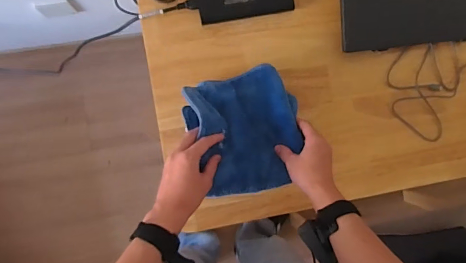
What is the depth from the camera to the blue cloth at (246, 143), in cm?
63.8
